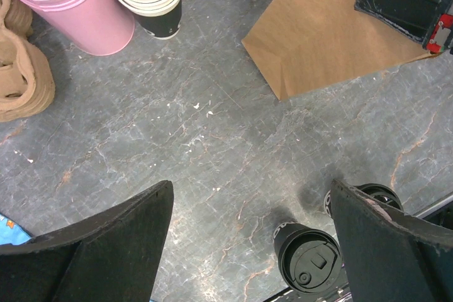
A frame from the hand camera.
Question: How far would the fingers have to move in a straight line to touch the brown pulp cup carrier @ (19, 85) in metres? A rough figure will do.
Answer: 0.41m

Question: How far are you from the brown paper bag @ (317, 44)? Measure from the fingertips. [metres] A rough figure will do.
Answer: 0.21m

